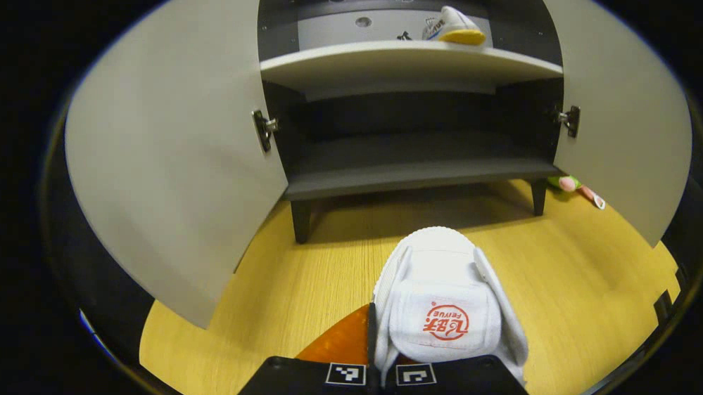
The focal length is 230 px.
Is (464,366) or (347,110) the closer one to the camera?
(464,366)

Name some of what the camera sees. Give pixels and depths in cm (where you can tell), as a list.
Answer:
- white canvas shoe (442,305)
- grey two-door shoe cabinet (404,66): 28.3 cm

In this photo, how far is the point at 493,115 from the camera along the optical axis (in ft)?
1.419

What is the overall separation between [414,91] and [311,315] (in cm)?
51.8

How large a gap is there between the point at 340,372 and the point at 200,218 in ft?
0.517

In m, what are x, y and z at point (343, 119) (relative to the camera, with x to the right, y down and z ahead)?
(-0.023, -0.204, 0.494)

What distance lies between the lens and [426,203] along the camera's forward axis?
1.374 feet

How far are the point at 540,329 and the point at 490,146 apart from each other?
0.355 meters

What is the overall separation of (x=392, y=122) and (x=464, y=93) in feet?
0.639

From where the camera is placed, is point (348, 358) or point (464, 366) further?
point (348, 358)

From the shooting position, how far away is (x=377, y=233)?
14.69 inches

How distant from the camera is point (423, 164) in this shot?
0.314m

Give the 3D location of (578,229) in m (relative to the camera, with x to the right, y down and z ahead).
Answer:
(0.426, 0.061, 0.257)

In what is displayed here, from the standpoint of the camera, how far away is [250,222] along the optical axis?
22.1 cm

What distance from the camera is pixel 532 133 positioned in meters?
0.301

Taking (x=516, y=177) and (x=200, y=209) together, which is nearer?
(x=200, y=209)

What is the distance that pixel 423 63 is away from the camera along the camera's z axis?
0.263 metres

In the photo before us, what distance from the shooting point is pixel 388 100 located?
0.458 metres
